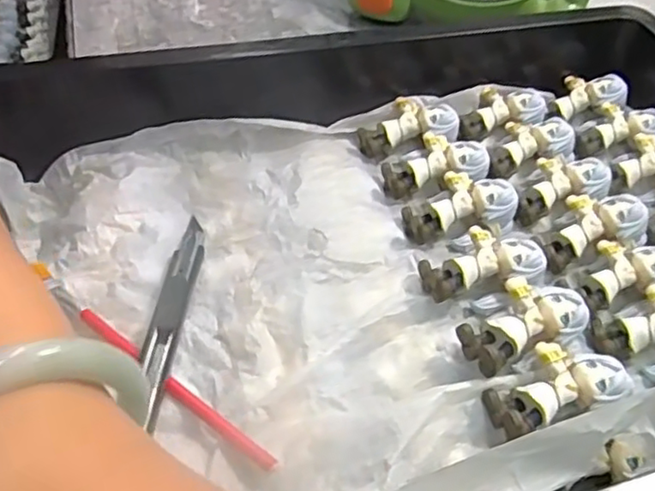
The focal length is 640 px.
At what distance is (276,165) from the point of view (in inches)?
15.10

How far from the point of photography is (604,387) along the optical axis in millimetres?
275

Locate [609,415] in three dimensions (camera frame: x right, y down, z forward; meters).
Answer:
(0.111, 0.067, 0.252)

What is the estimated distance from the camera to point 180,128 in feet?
1.265

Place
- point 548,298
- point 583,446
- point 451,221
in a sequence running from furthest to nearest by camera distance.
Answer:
point 451,221, point 548,298, point 583,446

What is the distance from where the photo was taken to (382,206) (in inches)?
14.79

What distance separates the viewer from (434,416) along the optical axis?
27.7cm

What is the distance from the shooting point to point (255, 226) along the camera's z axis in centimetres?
35.2

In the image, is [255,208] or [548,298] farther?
[255,208]

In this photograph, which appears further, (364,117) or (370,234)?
(364,117)

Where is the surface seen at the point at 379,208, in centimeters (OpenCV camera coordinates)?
(3.0, -2.1, 37.3)

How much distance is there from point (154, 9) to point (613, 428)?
514 millimetres

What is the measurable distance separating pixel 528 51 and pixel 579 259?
0.190 meters

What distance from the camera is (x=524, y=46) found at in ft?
1.537

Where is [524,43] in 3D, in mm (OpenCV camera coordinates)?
(144, -148, 468)

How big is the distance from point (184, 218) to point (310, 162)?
0.264ft

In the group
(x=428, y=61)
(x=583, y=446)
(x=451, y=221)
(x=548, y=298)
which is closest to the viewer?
(x=583, y=446)

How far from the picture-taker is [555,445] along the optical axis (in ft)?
0.825

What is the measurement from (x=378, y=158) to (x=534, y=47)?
0.524 ft

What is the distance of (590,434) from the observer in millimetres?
250

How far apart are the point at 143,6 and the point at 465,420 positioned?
478 millimetres

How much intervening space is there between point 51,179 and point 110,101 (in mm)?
72
